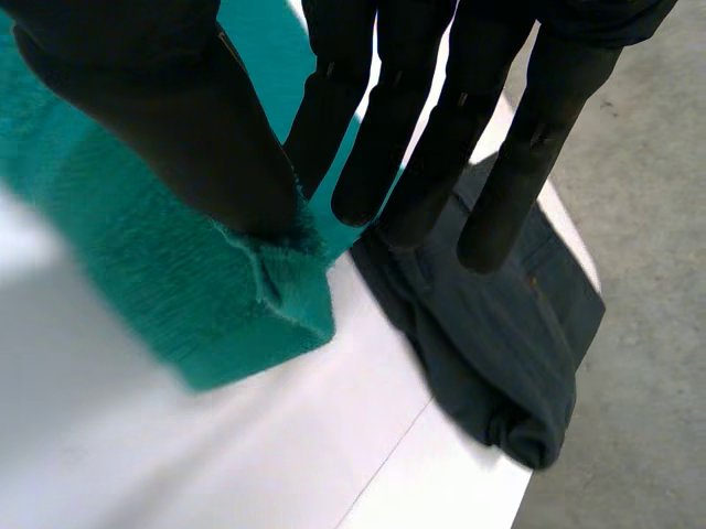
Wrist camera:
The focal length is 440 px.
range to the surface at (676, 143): 539mm.
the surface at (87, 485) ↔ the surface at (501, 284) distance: 256mm.
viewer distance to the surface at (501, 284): 298mm.
